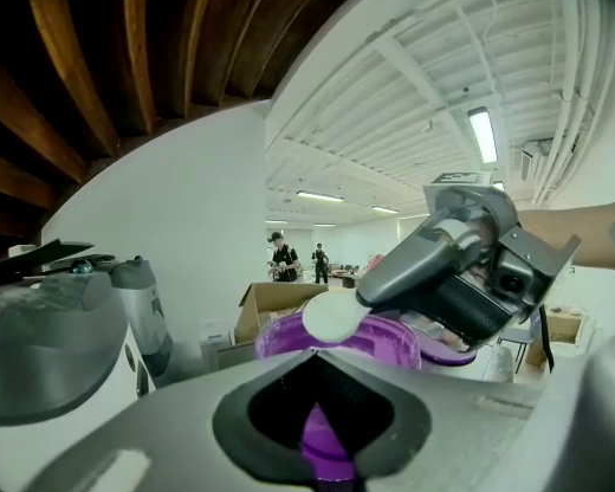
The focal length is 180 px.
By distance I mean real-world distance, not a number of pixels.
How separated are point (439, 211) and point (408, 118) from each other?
2298 mm

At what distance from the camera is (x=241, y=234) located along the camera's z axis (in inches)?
52.07

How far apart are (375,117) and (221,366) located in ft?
7.821

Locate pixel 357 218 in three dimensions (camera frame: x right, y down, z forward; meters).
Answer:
(1.538, -0.867, 5.362)

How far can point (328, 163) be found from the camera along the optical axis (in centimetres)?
254.5

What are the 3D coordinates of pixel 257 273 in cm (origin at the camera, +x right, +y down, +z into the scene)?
(-40.6, 22.2, 139.8)

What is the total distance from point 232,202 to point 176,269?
2.007 ft

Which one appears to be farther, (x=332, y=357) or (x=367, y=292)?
(x=367, y=292)

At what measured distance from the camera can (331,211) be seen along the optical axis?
5.060 m

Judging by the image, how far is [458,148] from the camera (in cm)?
194.9

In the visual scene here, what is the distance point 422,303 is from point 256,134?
66.18 inches

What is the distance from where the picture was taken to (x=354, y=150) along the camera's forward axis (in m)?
2.452

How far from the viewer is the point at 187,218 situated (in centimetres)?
108.0

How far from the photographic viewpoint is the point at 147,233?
0.922m

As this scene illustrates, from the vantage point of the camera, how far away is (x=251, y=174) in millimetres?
1364

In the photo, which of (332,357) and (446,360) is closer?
(332,357)

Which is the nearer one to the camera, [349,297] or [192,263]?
[349,297]

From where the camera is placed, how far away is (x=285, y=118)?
58.56 inches

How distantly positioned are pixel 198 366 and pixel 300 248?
15.092ft

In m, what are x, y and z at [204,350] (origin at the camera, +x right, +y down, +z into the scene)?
(-0.515, 0.507, 0.723)

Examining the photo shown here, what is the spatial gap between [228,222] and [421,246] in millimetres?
1330

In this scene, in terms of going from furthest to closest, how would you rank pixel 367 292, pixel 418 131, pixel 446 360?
pixel 418 131 > pixel 446 360 > pixel 367 292

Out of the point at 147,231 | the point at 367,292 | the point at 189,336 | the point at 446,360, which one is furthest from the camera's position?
the point at 189,336
